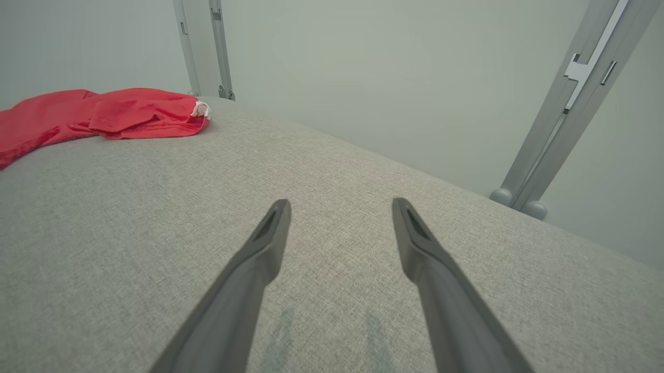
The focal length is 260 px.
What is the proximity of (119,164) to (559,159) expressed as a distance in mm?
634

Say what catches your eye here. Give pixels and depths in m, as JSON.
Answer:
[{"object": "garment", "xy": [104, 116], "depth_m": 0.299}]

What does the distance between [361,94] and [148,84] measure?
0.679 m

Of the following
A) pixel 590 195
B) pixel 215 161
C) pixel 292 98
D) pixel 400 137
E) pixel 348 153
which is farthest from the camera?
pixel 292 98

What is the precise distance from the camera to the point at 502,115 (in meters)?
0.457

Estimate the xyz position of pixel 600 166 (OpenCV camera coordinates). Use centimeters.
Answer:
(43.6, -3.0, 39.5)

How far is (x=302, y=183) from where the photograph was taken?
0.243 metres

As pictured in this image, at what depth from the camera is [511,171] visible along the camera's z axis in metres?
0.484

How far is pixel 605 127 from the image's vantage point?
376 mm

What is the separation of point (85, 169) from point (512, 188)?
2.130 ft

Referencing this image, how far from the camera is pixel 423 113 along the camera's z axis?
543 mm

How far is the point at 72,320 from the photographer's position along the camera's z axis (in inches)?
5.03

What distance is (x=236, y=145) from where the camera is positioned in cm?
30.4

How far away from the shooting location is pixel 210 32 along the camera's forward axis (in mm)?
854

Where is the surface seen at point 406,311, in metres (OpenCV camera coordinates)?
(0.042, 0.071, 0.142)

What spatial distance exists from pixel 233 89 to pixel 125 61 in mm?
325

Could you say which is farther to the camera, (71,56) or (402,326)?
(71,56)

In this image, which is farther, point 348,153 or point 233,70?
point 233,70
